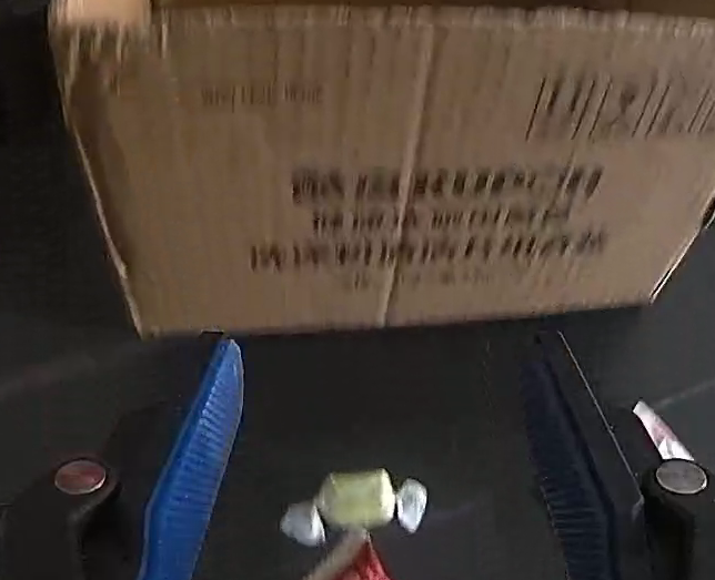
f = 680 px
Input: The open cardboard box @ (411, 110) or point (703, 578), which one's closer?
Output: point (703, 578)
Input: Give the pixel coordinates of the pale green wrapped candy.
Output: (355, 500)
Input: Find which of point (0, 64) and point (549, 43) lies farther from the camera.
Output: point (0, 64)
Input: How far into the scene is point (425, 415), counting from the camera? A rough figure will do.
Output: 27 cm
